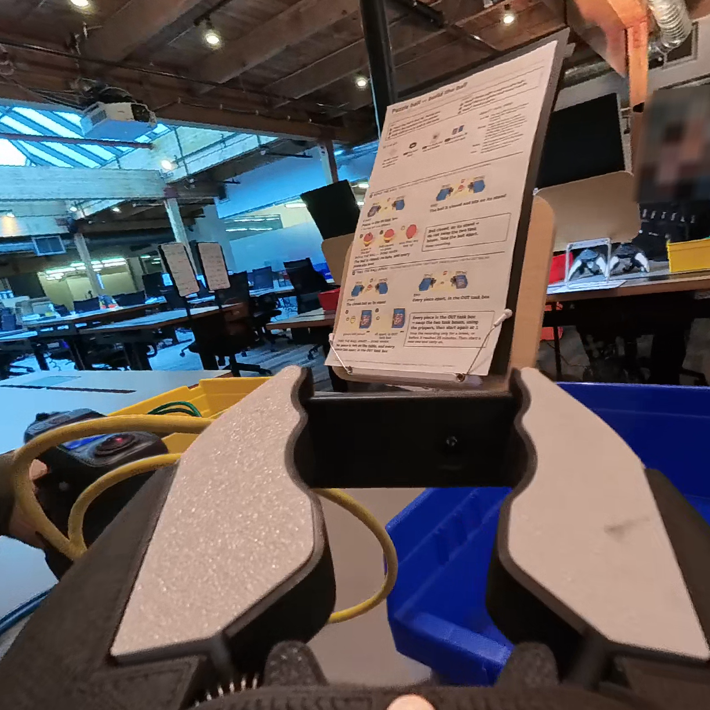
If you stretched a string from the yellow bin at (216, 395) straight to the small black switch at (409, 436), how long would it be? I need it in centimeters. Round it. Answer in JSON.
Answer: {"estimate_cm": 74}
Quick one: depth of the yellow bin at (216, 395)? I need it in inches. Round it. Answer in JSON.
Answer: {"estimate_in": 32}
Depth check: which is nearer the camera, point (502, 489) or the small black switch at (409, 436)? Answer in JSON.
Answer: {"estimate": "small black switch at (409, 436)"}
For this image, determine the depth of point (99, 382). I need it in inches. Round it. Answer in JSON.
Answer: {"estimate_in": 54}
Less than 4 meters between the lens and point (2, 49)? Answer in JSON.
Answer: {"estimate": false}
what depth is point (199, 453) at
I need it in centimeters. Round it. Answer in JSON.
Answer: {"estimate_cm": 10}
